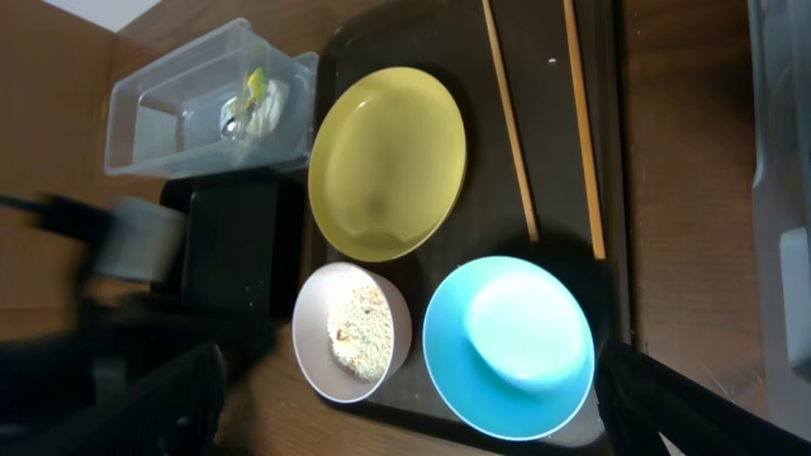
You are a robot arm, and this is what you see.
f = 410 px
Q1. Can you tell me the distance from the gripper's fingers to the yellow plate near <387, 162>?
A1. 32.3 centimetres

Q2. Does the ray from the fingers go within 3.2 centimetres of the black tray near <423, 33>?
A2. No

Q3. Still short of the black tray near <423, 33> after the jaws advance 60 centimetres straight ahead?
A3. No

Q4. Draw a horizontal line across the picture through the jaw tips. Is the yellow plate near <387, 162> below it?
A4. No

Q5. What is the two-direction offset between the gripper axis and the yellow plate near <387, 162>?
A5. Left: 1.6 centimetres, down: 4.0 centimetres

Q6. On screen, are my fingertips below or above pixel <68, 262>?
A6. Below

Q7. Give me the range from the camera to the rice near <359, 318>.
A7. 38.8 centimetres

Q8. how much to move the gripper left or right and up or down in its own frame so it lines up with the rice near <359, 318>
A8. Left: 4.2 centimetres, down: 16.9 centimetres

